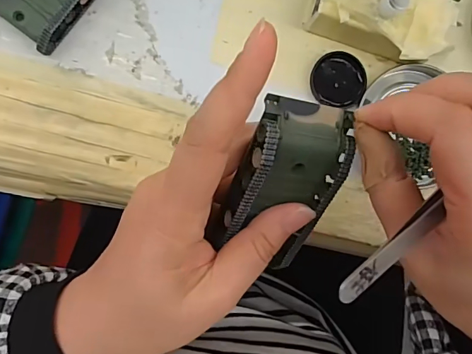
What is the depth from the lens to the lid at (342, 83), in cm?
27.5
